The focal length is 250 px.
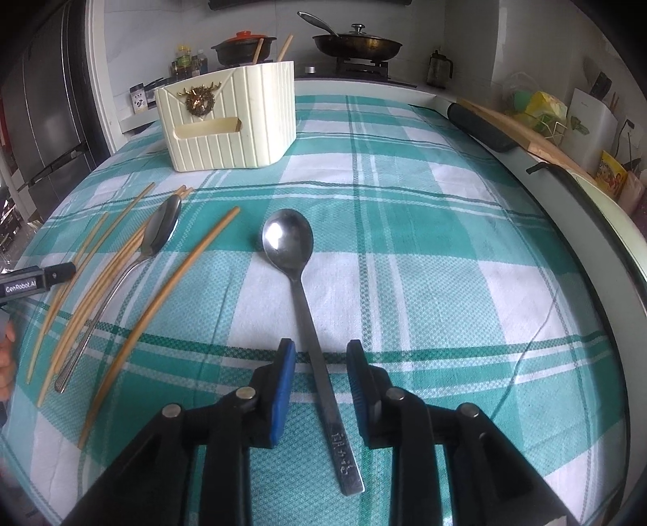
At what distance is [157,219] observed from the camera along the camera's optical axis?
0.598ft

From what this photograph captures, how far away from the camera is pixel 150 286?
0.520 feet

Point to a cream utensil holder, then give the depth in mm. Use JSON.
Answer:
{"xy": [231, 121], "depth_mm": 220}

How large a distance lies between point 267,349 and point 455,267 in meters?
0.146

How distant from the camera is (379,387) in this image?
0.080m

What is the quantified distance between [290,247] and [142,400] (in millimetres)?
141

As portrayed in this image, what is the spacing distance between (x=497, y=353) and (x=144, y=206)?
1.196 ft

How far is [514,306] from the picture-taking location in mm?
146

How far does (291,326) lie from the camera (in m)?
0.142

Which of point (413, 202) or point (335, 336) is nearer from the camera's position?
point (335, 336)

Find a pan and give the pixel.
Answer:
[356,41]

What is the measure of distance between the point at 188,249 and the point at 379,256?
5.96 inches

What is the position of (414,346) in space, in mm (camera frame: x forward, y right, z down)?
(133, 55, 39)

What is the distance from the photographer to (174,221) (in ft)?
0.597

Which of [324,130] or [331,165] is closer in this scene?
[331,165]

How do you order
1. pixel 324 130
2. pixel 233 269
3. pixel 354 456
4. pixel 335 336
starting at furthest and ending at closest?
pixel 324 130 > pixel 233 269 > pixel 335 336 > pixel 354 456

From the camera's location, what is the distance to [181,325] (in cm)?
14.0

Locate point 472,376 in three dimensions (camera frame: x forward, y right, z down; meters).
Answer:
(0.118, 0.090, 0.057)

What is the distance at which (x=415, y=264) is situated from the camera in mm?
171

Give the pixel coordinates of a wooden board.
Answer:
[520, 128]
